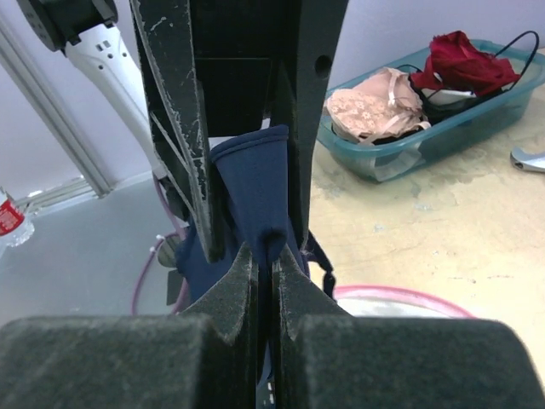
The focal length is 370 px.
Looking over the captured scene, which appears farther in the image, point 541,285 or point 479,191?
point 479,191

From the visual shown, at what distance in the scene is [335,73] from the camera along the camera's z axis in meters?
0.779

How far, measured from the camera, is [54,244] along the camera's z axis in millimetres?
727

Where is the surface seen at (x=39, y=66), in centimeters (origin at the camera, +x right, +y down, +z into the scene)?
(-42.4, -25.2, 66.8)

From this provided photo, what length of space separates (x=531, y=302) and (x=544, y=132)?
1.049 ft

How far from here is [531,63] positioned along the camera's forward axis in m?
0.575

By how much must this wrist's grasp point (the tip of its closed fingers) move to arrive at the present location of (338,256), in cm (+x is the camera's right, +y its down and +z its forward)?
(9.2, 5.2, 35.3)

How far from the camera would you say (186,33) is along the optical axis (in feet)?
0.448

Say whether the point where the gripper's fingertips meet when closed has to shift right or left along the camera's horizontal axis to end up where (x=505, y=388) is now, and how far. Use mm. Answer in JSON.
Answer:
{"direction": "right", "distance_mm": 22}

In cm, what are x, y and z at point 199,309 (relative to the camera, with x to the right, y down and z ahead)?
(-1.6, 2.3, 8.0)

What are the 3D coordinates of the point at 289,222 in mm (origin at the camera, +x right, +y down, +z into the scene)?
(7, 7, 149)

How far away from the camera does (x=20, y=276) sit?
0.677 m

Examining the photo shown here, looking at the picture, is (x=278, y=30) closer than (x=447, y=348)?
No

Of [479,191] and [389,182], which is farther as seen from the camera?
[389,182]

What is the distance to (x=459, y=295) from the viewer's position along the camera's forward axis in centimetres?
40.9

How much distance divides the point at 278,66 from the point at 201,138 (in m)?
0.054

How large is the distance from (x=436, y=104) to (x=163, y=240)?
0.495 meters

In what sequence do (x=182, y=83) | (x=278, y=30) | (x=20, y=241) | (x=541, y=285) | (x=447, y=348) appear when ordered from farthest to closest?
(x=20, y=241) → (x=541, y=285) → (x=278, y=30) → (x=182, y=83) → (x=447, y=348)

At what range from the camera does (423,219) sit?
1.663 ft

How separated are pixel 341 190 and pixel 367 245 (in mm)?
131

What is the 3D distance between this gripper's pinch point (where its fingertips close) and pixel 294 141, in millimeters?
47

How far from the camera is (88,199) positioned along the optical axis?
0.825m

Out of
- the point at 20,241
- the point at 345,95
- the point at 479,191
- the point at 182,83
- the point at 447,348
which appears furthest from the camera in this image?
the point at 20,241

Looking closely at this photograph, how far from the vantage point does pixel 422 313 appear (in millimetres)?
366

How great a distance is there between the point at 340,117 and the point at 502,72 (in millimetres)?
253

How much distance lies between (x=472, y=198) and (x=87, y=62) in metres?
0.528

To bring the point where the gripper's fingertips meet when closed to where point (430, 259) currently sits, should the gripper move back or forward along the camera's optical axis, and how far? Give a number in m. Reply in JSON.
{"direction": "forward", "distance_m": 0.306}
